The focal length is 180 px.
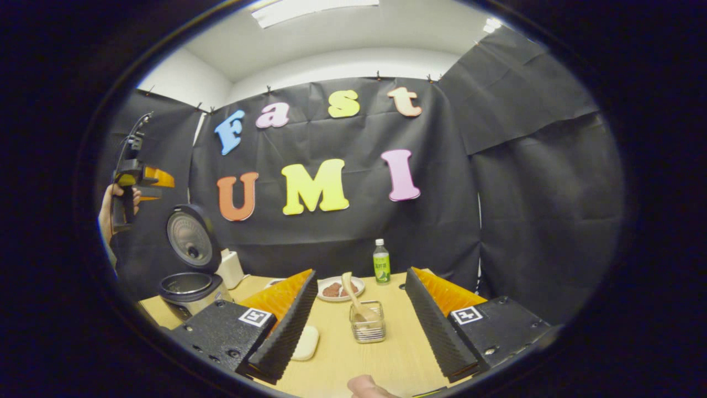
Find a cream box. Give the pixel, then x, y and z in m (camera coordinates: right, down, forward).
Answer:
(230, 269), at (-0.584, 0.352, 0.616)

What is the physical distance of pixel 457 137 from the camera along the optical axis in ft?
2.988

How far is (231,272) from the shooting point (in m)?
0.621

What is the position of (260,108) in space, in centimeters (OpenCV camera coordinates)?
(-68.2, -76.6, 96.4)

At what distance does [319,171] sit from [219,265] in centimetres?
73.6

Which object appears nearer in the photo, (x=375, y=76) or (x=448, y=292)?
(x=448, y=292)

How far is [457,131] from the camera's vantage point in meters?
0.914

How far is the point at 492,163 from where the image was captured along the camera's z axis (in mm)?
713

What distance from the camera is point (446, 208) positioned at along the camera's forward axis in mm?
897

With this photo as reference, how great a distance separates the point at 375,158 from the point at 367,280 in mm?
709

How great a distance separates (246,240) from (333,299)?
664 millimetres

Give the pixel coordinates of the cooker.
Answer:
(190, 287)

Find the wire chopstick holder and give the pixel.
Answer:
(367,329)

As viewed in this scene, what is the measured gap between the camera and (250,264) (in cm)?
84.6

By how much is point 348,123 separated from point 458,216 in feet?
2.945

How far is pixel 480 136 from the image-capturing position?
75.7 cm

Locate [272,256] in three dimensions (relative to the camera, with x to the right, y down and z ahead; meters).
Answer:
(-0.463, 0.339, 0.862)

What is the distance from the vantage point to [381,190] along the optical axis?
91.5 cm

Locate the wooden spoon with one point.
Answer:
(353, 293)

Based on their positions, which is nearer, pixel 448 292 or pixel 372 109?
pixel 448 292

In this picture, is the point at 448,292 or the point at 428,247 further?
the point at 428,247

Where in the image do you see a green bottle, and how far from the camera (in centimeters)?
(380, 266), 65.1 centimeters

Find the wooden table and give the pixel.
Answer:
(353, 359)
